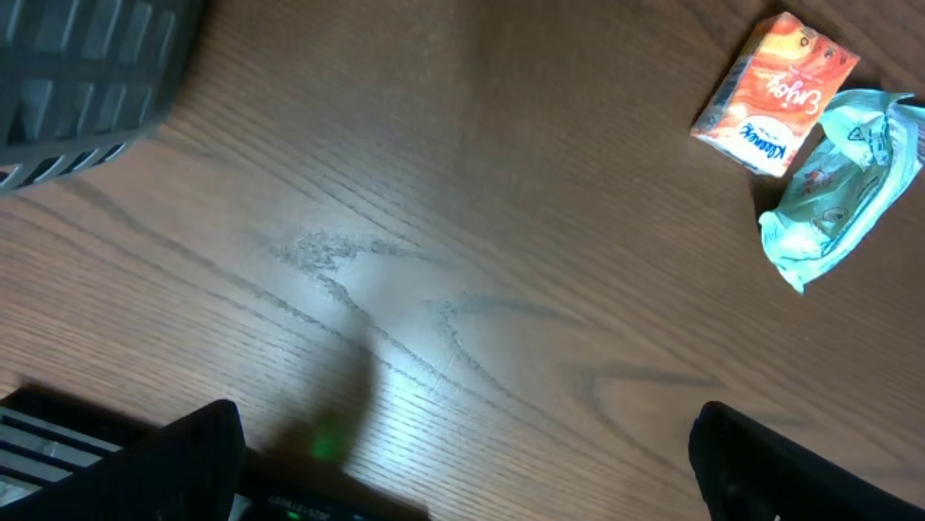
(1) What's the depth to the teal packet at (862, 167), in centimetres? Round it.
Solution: 26
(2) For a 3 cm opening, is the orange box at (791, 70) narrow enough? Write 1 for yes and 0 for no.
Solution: 0
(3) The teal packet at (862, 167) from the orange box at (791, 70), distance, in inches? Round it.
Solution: 3
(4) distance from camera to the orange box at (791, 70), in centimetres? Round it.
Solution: 25
